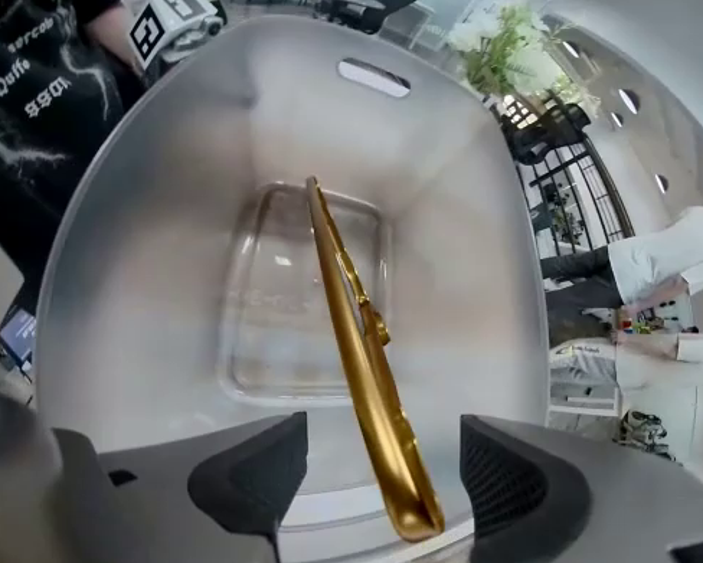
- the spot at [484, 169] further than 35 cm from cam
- No
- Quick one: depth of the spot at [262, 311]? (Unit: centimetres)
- 27.9 cm
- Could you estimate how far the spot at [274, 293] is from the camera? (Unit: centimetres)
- 28.9 cm
